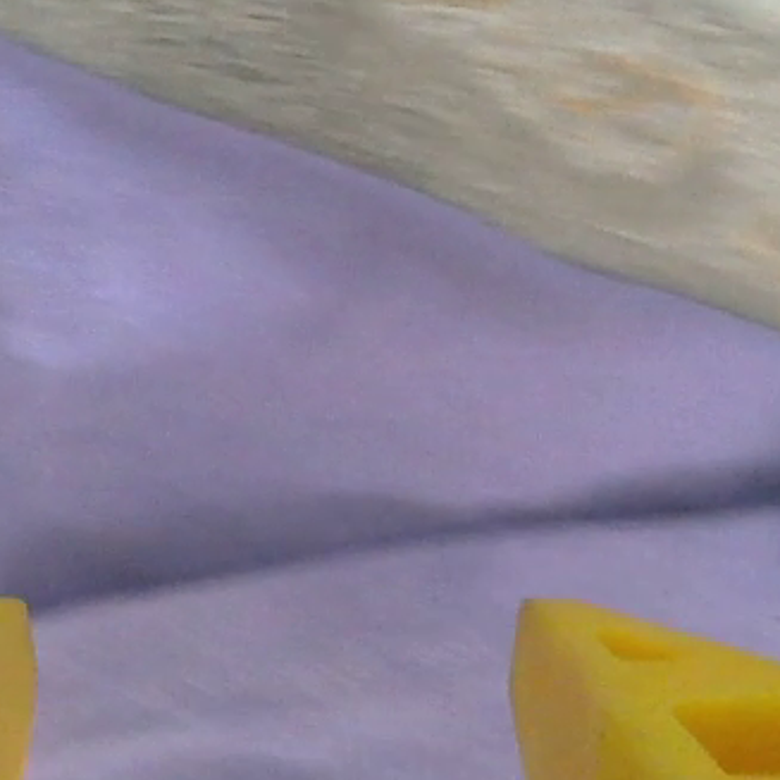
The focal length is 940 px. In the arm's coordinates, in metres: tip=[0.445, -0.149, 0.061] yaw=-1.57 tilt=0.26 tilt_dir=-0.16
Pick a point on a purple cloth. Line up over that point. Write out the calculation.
Purple cloth: at (273, 444)
Spot straight below the gripper: (260, 486)
Error right in the picture ≈ 0.002 m
Error up in the picture ≈ 0.006 m
Picture right, in the arm's axes = (cos(yaw), sin(yaw)) = (cos(-1.57), sin(-1.57)) = (0.001, -1.000)
Picture up, in the arm's axes = (-sin(yaw), cos(yaw)) = (1.000, 0.001)
Move = error right · picture right + error up · picture up = 0.002 · (0.001, -1.000) + 0.006 · (1.000, 0.001) = (0.006, -0.002) m
Goal = tip + move = (0.445, -0.149) + (0.006, -0.002) = (0.451, -0.151) m
Length of the move = √(0.006² + (-0.002)²) = 0.006 m
Lined up to begin with (within 0.02 m)? 0.006 < 0.02, so yes
